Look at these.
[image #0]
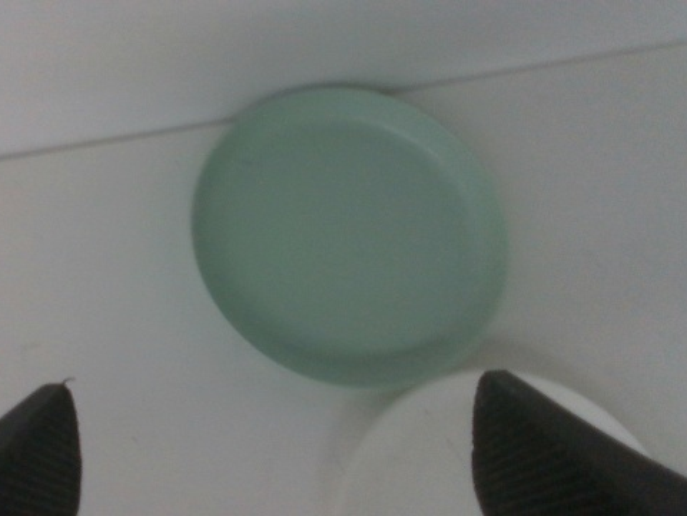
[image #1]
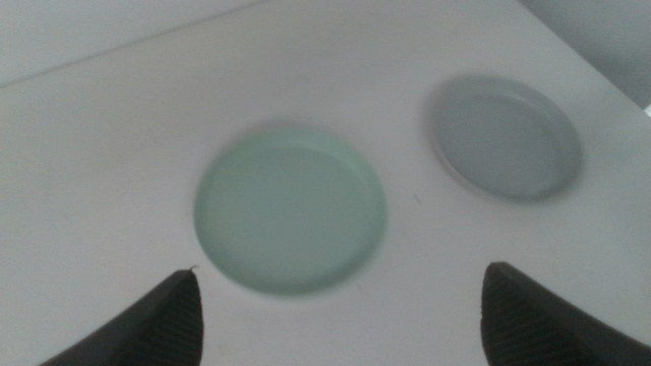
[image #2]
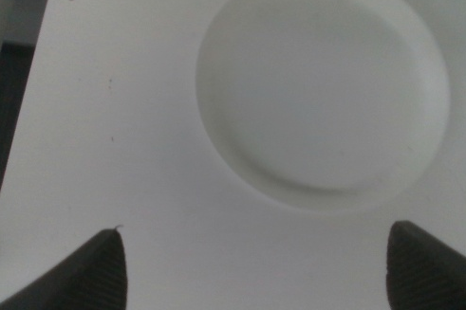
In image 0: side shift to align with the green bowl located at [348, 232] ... Right: 0.056 m
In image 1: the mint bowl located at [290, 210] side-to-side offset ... Left: 0.040 m
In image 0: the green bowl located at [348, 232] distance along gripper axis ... 0.297 m
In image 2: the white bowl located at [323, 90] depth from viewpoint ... 0.332 m
